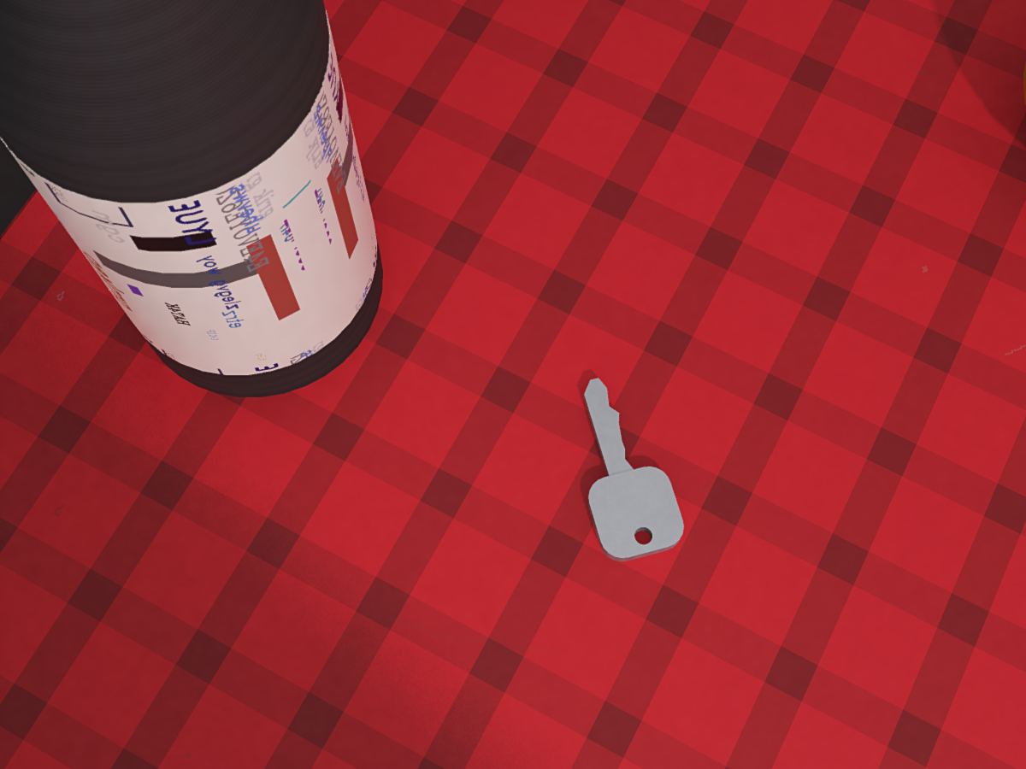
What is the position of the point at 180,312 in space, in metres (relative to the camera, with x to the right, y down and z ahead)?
(-0.066, -0.014, 0.249)

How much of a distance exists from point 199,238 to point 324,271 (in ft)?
0.130

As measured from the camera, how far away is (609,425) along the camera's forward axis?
289 mm

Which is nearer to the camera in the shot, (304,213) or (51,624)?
(304,213)

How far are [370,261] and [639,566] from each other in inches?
3.58

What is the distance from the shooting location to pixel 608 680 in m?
0.272

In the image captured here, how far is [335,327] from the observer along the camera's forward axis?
28.0cm

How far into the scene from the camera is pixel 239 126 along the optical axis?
0.649 ft

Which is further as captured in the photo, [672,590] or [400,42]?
[400,42]

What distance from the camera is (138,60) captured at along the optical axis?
18.4 centimetres

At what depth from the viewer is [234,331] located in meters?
0.259

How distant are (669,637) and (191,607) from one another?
105mm

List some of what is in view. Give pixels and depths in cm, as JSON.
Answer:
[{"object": "key", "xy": [627, 491], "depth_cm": 28.3}]

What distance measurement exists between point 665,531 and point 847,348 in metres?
0.064

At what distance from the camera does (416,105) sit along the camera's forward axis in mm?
323

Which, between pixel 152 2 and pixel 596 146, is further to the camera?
pixel 596 146

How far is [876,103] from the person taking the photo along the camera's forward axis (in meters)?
0.323

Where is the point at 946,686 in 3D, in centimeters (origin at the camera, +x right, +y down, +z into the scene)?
(9.3, 6.5, 27.2)
